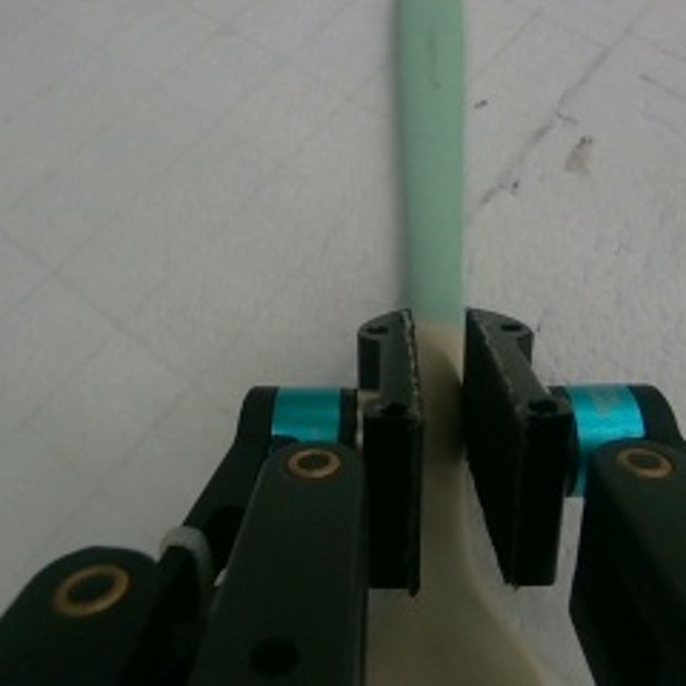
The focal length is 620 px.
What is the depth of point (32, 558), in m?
0.10
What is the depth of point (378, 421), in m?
0.07
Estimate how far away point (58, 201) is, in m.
0.13
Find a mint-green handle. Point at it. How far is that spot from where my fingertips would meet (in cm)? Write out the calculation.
Where the fingertips would meet: pixel (423, 378), depth: about 11.2 cm
Mint-green handle: pixel (430, 92), depth: about 14.1 cm
Ahead = object depth - fingertip depth = 14.1 - 11.2 = 2.9 cm
Right of the fingertips: about 0.4 cm
Down from the fingertips: about -6.3 cm
Distance = sqrt(ahead^2 + right^2 + down^2) = sqrt(2.9^2 + 0.4^2 + (-6.3)^2) = 6.9 cm
